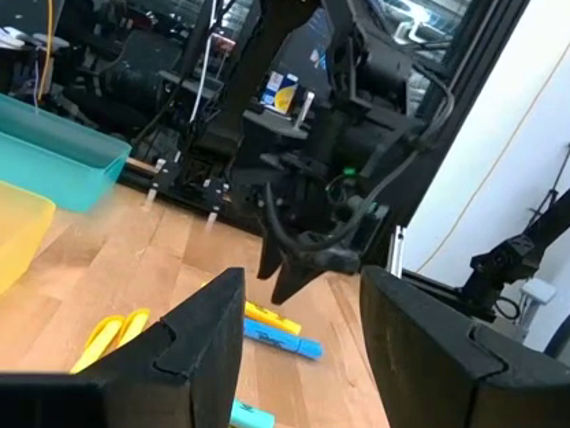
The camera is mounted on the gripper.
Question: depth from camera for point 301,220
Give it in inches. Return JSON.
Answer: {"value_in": 17.2}

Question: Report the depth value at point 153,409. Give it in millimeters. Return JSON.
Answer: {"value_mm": 45}

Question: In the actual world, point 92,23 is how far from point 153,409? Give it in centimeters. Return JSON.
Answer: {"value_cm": 337.0}

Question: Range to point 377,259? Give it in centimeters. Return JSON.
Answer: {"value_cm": 81.7}

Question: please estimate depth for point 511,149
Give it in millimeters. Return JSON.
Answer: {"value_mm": 3041}

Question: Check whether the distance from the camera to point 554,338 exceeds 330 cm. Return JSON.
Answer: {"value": false}

